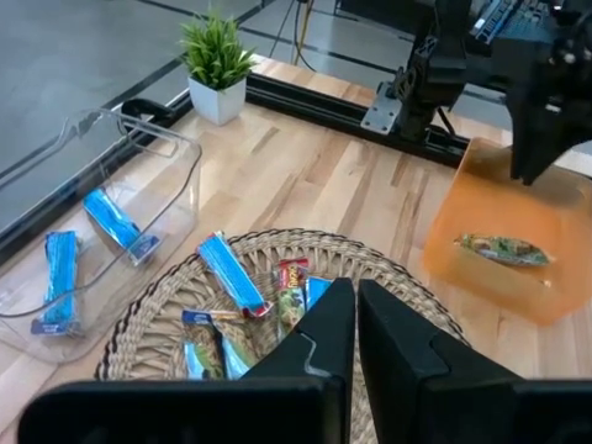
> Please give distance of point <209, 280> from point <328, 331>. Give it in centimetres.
Approx. 39.6 cm
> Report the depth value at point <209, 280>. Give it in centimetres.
Approx. 45.3 cm
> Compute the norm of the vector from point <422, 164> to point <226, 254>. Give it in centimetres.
Approx. 36.8 cm
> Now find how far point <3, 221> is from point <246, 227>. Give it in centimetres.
Approx. 28.0 cm
